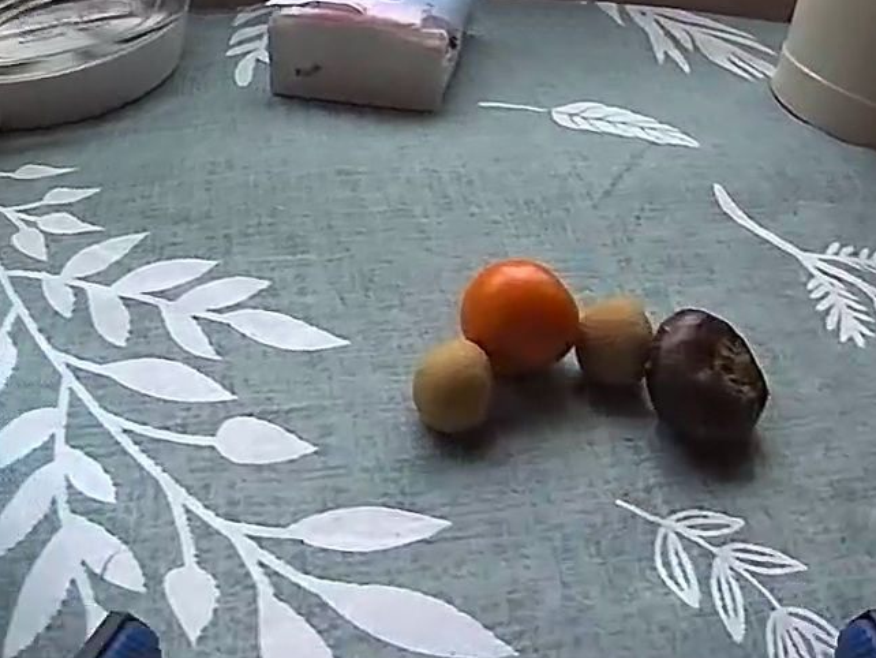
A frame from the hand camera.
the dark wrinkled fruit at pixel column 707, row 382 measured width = 41mm
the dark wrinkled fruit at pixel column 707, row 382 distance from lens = 240mm
